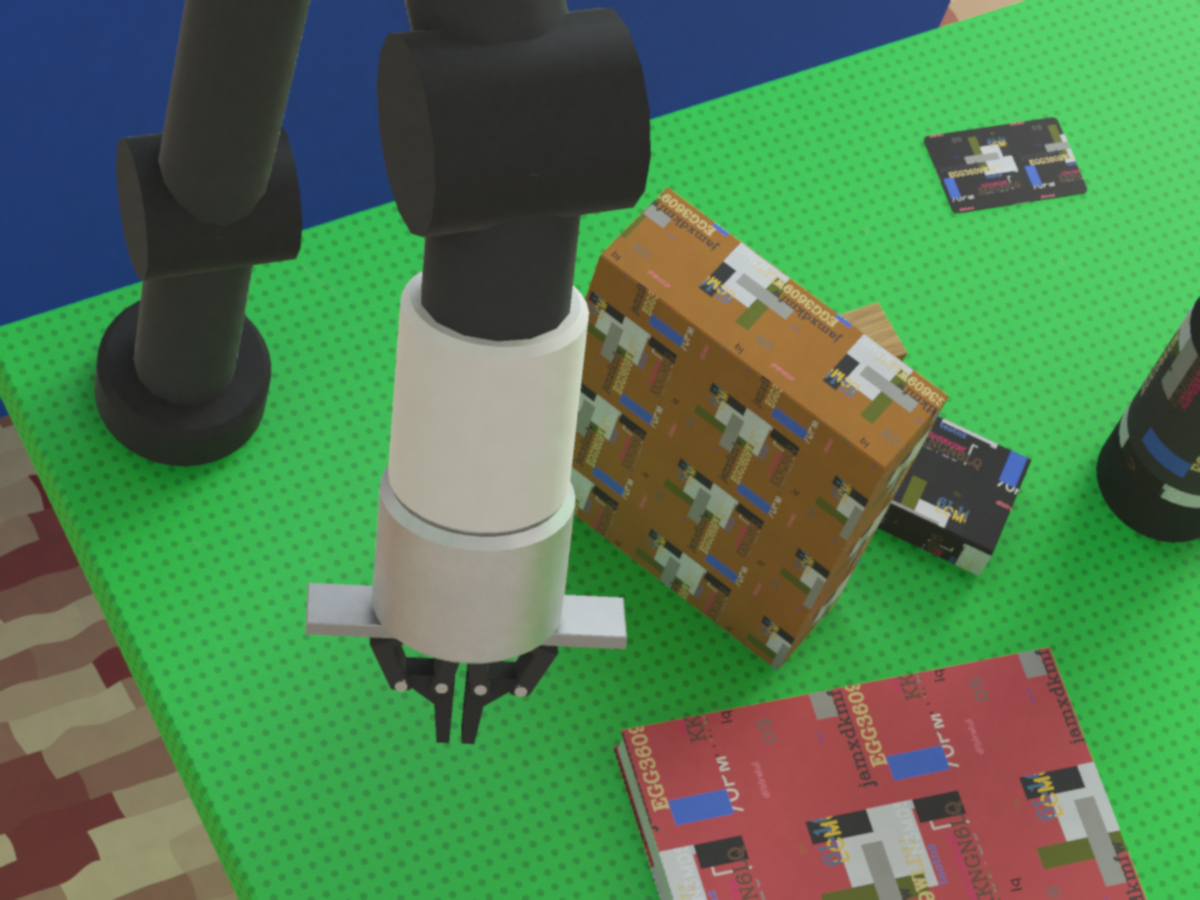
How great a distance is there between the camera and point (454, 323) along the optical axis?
1.08 m

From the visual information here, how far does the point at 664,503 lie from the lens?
63.31 inches

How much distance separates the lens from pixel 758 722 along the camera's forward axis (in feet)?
5.28

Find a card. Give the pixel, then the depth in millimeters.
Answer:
[1005,165], 1839 millimeters

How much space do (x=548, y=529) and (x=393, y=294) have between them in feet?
2.00

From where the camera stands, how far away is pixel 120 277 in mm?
2292

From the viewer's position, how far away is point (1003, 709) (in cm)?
163.9

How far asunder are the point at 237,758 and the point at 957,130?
580mm

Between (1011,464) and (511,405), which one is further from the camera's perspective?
(1011,464)

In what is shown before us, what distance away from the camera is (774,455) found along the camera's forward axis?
1.52 metres

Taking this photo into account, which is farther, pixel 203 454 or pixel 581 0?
pixel 581 0

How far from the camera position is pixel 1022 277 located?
5.914ft

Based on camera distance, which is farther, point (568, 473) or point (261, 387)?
point (261, 387)

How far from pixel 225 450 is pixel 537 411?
0.57 meters

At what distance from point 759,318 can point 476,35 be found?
48.1 cm

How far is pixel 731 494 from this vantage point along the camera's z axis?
1.56 meters

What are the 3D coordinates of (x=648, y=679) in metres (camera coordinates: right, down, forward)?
(0.025, 0.117, 1.633)

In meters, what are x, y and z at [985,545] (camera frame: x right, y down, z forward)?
(0.202, 0.050, 1.677)
